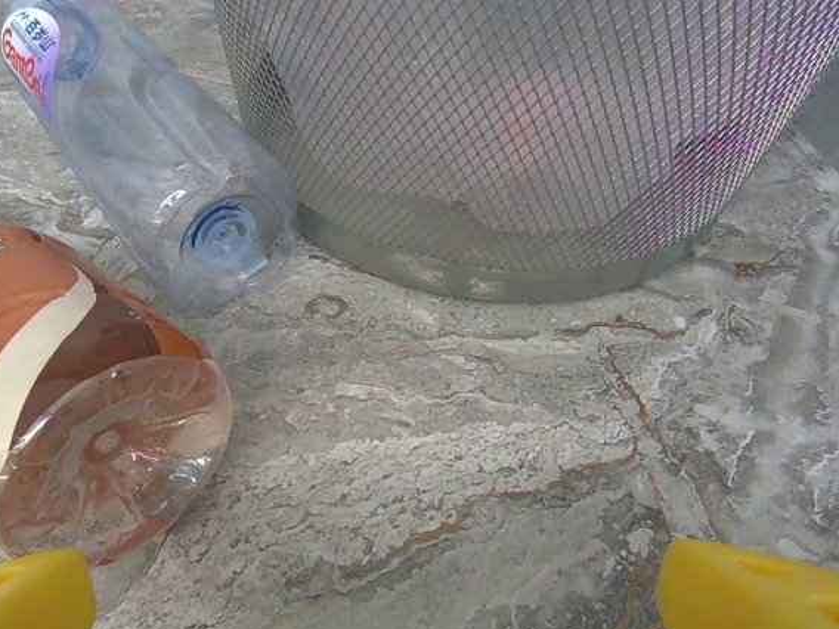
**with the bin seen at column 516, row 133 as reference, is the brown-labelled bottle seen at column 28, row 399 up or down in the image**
down

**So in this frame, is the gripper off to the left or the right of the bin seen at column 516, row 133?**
left

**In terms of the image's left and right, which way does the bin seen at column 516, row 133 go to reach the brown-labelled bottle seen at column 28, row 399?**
left

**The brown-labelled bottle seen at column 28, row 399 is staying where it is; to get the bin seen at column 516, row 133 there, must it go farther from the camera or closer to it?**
closer

